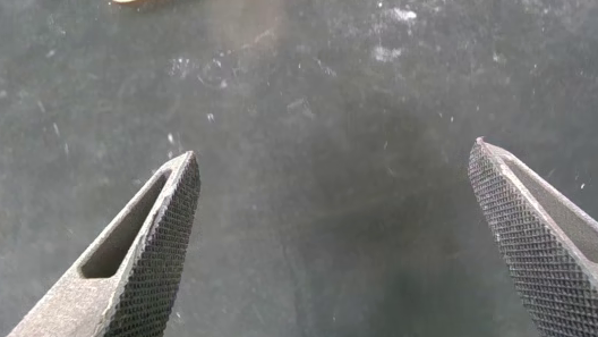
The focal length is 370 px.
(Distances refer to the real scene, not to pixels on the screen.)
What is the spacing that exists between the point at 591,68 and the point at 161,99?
407 millimetres

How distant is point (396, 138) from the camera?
319 millimetres

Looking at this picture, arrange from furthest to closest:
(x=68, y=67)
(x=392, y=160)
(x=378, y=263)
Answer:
1. (x=68, y=67)
2. (x=392, y=160)
3. (x=378, y=263)

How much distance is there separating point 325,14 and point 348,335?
30.2 cm

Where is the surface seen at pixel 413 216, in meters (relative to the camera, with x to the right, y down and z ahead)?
(0.093, 0.038, 0.292)

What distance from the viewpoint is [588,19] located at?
0.36 metres

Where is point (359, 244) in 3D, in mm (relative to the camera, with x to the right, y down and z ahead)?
(48, 59, 286)

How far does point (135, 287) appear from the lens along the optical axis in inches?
3.05

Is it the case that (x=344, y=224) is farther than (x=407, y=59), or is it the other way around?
(x=407, y=59)

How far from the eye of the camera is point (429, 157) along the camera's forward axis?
12.24 inches

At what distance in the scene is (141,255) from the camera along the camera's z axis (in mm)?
80

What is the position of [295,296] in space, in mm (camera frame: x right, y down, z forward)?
(-3, 96, 273)

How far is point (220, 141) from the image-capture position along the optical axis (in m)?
0.33

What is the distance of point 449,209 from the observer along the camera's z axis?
0.29 metres

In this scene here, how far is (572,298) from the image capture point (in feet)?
0.24

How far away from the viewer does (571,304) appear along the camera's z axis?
7.4 cm

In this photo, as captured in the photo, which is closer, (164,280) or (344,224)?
(164,280)

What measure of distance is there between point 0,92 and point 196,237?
0.855 ft

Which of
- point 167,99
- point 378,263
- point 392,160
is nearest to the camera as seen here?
point 378,263

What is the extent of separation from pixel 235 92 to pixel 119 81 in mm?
118

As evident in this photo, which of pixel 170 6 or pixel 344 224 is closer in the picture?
pixel 344 224

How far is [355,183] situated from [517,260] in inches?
8.36

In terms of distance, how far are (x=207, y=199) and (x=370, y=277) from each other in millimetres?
145
